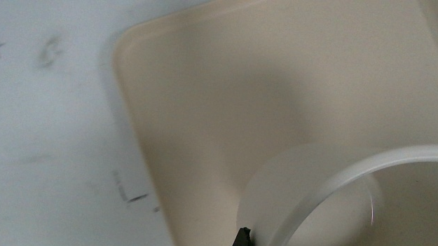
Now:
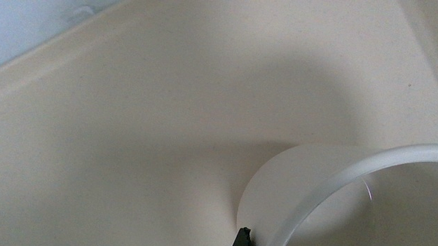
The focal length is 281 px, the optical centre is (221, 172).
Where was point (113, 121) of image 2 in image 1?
[223, 61]
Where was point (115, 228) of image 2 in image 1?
[214, 128]
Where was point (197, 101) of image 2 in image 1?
[278, 57]
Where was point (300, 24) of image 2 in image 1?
[346, 21]
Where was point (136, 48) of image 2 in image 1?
[243, 20]
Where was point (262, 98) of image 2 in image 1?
[319, 61]
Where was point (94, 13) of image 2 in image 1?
out of view
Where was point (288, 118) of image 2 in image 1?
[334, 75]
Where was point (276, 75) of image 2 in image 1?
[329, 48]
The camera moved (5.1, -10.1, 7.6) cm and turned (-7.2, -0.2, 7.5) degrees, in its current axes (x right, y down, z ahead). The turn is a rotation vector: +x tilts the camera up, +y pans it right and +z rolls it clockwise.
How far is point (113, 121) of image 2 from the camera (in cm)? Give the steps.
Same point in image 1: (223, 61)
Lens distortion: small
Corrected for the turn = (223, 61) rotated by (7.2, 0.2, -7.5) degrees = (206, 19)
Disparity in y = 19 − 121 = -102 px
Pixels from centre = 19 − 172 = -153 px
Depth = (focal length × move down − pixels from centre × move ahead) ÷ disparity = (281 × (-10.1) − (-153) × 7.6) ÷ (-102) = (-2838.1 − (-1162.8)) ÷ (-102) = -1675.3 ÷ (-102) = 16.4 cm
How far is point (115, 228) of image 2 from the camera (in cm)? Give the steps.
Same point in image 1: (214, 128)
Lens distortion: small
Corrected for the turn = (214, 128) rotated by (7.2, 0.2, -7.5) degrees = (207, 92)
Disparity in y = 92 − 228 = -136 px
Pixels from centre = 92 − 172 = -80 px
Depth = (focal length × move down − pixels from centre × move ahead) ÷ disparity = (281 × (-10.1) − (-80) × 7.6) ÷ (-136) = (-2838.1 − (-608)) ÷ (-136) = -2230.1 ÷ (-136) = 16.4 cm
